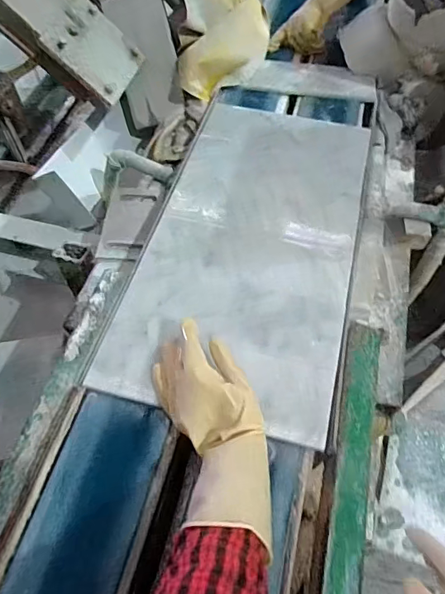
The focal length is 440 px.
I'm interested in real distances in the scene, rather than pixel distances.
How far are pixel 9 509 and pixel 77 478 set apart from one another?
75 millimetres

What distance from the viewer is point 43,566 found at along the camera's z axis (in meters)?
0.45

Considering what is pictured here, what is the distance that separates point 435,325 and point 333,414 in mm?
902

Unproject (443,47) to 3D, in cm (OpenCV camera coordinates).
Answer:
(39.5, -44.5, 77.4)

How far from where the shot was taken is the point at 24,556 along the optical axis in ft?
1.52

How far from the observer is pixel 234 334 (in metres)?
0.59

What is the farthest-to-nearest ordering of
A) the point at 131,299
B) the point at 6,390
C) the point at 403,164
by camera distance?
the point at 6,390
the point at 403,164
the point at 131,299

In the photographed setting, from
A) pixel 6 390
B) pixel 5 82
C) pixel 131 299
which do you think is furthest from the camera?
pixel 5 82

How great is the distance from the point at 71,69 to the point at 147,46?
0.18m

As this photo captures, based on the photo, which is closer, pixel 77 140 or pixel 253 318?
pixel 253 318

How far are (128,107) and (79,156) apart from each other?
0.528ft

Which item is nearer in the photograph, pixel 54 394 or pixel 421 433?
pixel 54 394

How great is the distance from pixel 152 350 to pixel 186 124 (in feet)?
1.61

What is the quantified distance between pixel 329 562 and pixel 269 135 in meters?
0.66

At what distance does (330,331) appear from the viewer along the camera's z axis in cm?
58.5

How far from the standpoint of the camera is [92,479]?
1.648 ft

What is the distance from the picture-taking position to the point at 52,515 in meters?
0.48

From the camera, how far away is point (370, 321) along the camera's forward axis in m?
0.66

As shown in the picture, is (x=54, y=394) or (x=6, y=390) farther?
(x=6, y=390)

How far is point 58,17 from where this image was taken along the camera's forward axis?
0.77 metres

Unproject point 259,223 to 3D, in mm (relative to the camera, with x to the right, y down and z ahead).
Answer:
(59, -115, 685)

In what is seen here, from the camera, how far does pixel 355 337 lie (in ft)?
1.92

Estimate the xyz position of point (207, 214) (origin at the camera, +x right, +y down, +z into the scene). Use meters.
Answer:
(-0.023, -0.130, 0.698)
